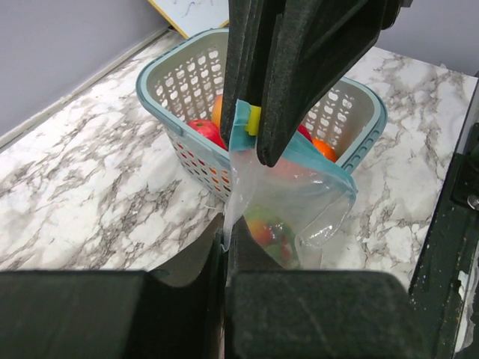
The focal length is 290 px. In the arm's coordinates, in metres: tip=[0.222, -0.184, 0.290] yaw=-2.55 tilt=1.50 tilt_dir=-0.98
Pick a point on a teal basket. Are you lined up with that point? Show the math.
Teal basket: at (178, 86)
Where the gripper would land if lowered straight down: (242, 324)
Gap right in the picture ~ -0.089 m
Gap up in the picture ~ 0.300 m
Picture right, in the arm's axes = (cos(yaw), sin(yaw)) = (cos(-2.55), sin(-2.55)) = (-0.830, -0.558)
Picture up, in the arm's axes = (-sin(yaw), cos(yaw)) = (0.558, -0.830)
Move = gap right * picture right + gap up * picture up = -0.089 * (-0.830, -0.558) + 0.300 * (0.558, -0.830) = (0.241, -0.199) m
Target = tip + move = (0.222, -0.184) + (0.241, -0.199) = (0.463, -0.383) m
Distance to move = sqrt(0.241**2 + (-0.199)**2) = 0.313 m
Lined up (within 0.02 m)? 0.313 >= 0.02, so no
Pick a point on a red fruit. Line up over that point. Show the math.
Red fruit: at (205, 127)
Where the gripper would land if lowered straight down: (242, 324)
Gap right in the picture ~ -0.051 m
Gap up in the picture ~ 0.262 m
Picture right, in the arm's axes = (cos(yaw), sin(yaw)) = (cos(-2.55), sin(-2.55)) = (-0.830, -0.558)
Picture up, in the arm's axes = (-sin(yaw), cos(yaw)) = (0.558, -0.830)
Move = gap right * picture right + gap up * picture up = -0.051 * (-0.830, -0.558) + 0.262 * (0.558, -0.830) = (0.189, -0.189) m
Target = tip + move = (0.222, -0.184) + (0.189, -0.189) = (0.411, -0.373) m
Distance to move = sqrt(0.189**2 + (-0.189)**2) = 0.267 m
Lined up before the move (within 0.02 m)? 0.267 >= 0.02, so no
